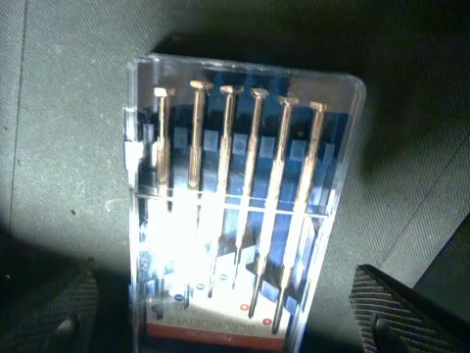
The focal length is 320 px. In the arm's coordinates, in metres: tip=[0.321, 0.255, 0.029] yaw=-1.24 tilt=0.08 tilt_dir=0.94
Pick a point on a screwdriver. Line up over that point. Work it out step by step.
Screwdriver: at (319, 107)
Spot straight below the gripper: (226, 236)
Error right in the picture ≈ 0.030 m
Error up in the picture ≈ 0.050 m
Picture right, in the arm's axes = (cos(yaw), sin(yaw)) = (cos(-1.24), sin(-1.24)) = (0.325, -0.946)
Picture up, in the arm's axes = (-sin(yaw), cos(yaw)) = (0.946, 0.325)
Move = error right * picture right + error up * picture up = 0.030 * (0.325, -0.946) + 0.050 * (0.946, 0.325) = (0.057, -0.012) m
New position = tip + move = (0.321, 0.255) + (0.057, -0.012) = (0.378, 0.243) m
Length of the move = sqrt(0.057^2 + (-0.012)^2) = 0.058 m
Already lined up (within 0.02 m)? 0.058 >= 0.02, so no
